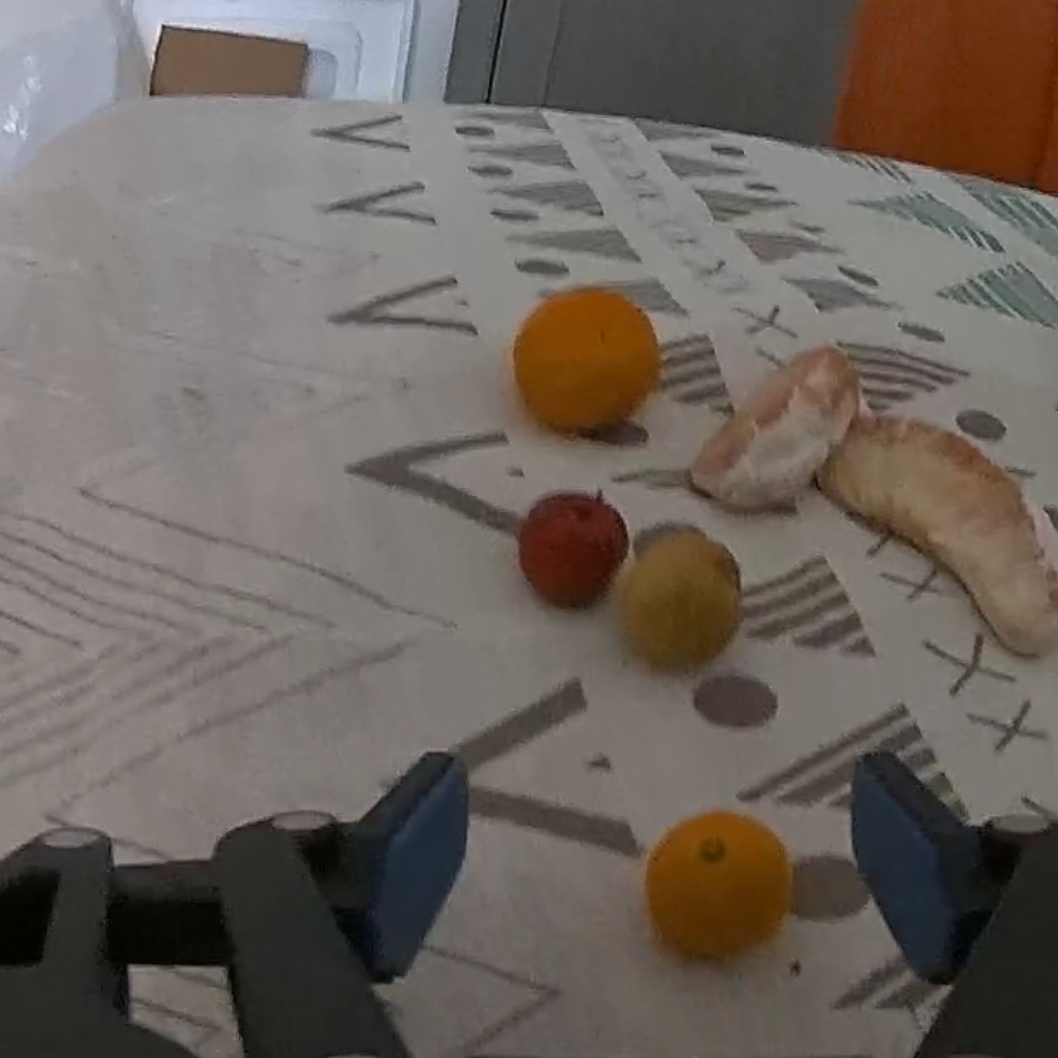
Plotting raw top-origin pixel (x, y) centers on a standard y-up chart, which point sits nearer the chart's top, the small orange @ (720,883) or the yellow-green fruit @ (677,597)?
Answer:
the small orange
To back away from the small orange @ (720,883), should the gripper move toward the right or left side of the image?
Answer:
left
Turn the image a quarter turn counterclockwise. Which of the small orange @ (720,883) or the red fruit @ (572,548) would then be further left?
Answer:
the red fruit
